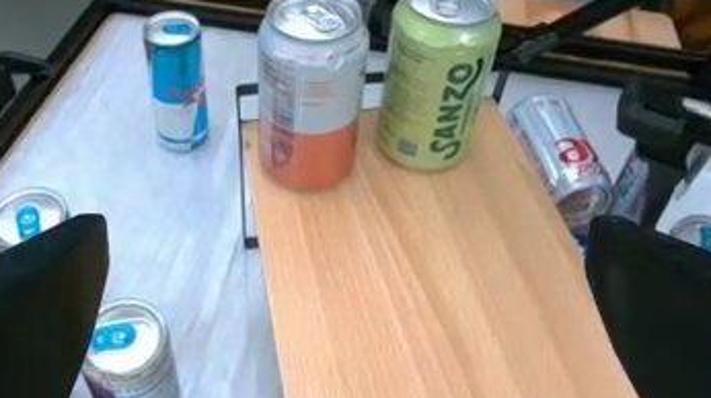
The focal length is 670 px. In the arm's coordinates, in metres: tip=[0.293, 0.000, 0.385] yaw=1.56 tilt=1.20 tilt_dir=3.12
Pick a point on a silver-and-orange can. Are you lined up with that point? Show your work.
Silver-and-orange can: pixel (309, 87)
Spot straight below the gripper: below the picture
Error right in the picture ≈ 0.011 m
Error up in the picture ≈ 0.229 m
Picture right, in the arm's axes = (cos(yaw), sin(yaw)) = (cos(1.56), sin(1.56)) = (0.011, 1.000)
Picture up, in the arm's axes = (-sin(yaw), cos(yaw)) = (-1.000, 0.011)
Move = error right × picture right + error up × picture up = 0.011 × (0.011, 1.000) + 0.229 × (-1.000, 0.011) = (-0.229, 0.014) m
New position = tip + move = (0.293, 0.000) + (-0.229, 0.014) = (0.064, 0.014) m
Length of the move = √((-0.229)² + 0.014²) = 0.229 m
Lined up (within 0.02 m)? 0.229 ≥ 0.02, so no
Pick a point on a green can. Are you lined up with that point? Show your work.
Green can: pixel (442, 74)
Spot straight below the gripper: below the picture
Error right in the picture ≈ 0.090 m
Error up in the picture ≈ 0.247 m
Picture right, in the arm's axes = (cos(yaw), sin(yaw)) = (cos(1.56), sin(1.56)) = (0.011, 1.000)
Picture up, in the arm's axes = (-sin(yaw), cos(yaw)) = (-1.000, 0.011)
Move = error right × picture right + error up × picture up = 0.090 × (0.011, 1.000) + 0.247 × (-1.000, 0.011) = (-0.246, 0.093) m
New position = tip + move = (0.293, 0.000) + (-0.246, 0.093) = (0.047, 0.093) m
Length of the move = √((-0.246)² + 0.093²) = 0.263 m
Lined up (within 0.02 m)? 0.263 ≥ 0.02, so no
